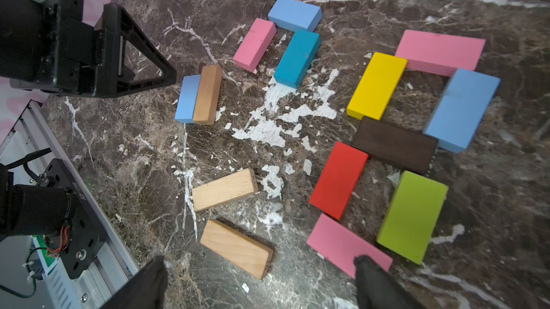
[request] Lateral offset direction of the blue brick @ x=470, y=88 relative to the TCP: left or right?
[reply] right
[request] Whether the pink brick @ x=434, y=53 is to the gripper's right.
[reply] yes
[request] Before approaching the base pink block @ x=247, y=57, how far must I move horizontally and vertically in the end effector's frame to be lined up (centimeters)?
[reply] left by 1.7 centimeters, up by 6.3 centimeters
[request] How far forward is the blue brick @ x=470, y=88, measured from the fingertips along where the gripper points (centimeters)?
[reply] approximately 11.3 centimeters
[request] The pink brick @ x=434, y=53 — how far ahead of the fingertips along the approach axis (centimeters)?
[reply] approximately 14.4 centimeters
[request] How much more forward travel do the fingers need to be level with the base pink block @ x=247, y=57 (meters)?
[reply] approximately 0.224 meters
